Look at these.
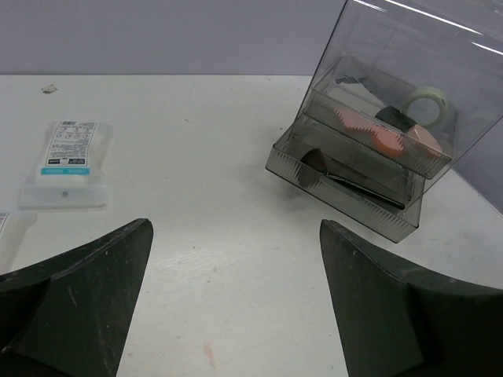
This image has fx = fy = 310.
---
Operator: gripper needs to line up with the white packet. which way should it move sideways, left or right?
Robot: left
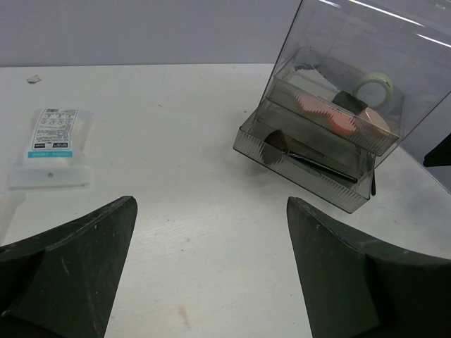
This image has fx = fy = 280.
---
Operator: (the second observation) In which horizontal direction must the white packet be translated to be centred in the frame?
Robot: right
